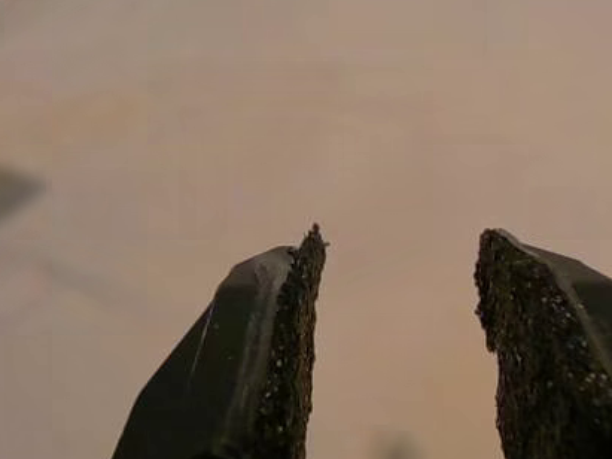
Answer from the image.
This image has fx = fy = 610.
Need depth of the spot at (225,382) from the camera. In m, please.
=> around 0.066 m
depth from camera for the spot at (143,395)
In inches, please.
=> around 2.7 in
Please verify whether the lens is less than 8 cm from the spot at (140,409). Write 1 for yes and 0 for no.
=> 1
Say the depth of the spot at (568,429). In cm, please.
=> around 6.7 cm
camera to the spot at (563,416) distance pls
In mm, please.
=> around 68 mm
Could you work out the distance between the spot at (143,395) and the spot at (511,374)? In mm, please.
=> around 51 mm
